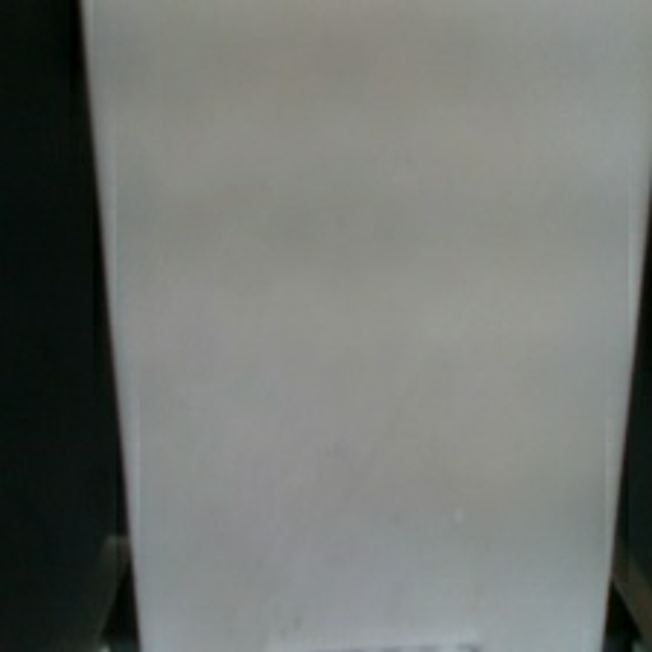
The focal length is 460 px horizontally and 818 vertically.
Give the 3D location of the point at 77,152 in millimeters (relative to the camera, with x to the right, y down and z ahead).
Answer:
(-109, -41, 199)

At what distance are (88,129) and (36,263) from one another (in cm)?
4.1

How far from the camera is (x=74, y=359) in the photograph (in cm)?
21.0

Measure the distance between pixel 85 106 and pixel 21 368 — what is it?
0.07m

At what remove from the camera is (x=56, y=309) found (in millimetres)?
206

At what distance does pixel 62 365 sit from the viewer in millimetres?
210

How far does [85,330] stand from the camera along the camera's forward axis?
8.24 inches

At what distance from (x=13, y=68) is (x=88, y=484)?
0.354ft

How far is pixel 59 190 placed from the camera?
200 millimetres

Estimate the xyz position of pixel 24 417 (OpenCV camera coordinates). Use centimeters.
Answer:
(-13.9, 2.5, 21.0)

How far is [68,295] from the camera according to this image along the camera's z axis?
8.11 inches

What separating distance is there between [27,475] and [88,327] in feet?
0.16

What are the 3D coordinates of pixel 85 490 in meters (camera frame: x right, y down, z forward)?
(-0.116, 0.045, 0.219)

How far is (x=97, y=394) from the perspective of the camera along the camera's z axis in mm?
214

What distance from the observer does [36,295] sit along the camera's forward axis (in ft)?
0.67

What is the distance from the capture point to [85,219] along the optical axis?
0.20m

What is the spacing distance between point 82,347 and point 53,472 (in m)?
0.04
